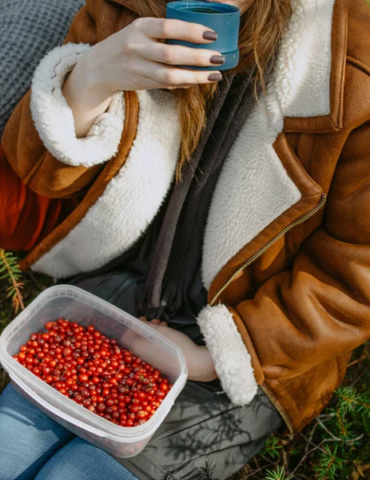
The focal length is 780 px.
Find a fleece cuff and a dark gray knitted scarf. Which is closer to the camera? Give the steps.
Fleece cuff: pixel (62, 115), depth ≈ 80.0 cm
Dark gray knitted scarf: pixel (195, 201), depth ≈ 88.2 cm
Compare the depths: 80.0 < 88.2
Answer: fleece cuff
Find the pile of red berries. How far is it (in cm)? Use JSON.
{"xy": [95, 373], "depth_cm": 88.8}
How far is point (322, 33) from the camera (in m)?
0.767
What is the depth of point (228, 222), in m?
0.857
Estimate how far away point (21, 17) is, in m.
0.913
